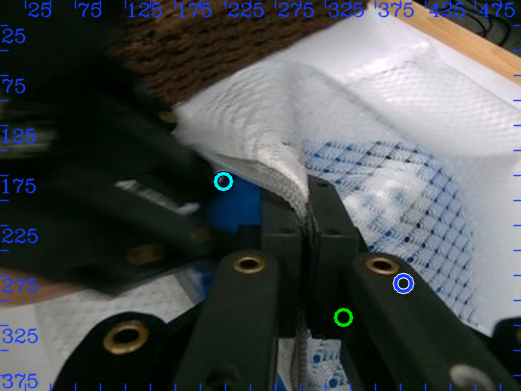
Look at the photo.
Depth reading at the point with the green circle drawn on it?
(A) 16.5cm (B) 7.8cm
B
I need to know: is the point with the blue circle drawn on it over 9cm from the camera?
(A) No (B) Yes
A
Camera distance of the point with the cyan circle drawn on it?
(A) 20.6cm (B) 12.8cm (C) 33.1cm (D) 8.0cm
B
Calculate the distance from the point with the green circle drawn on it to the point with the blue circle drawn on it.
1.6cm
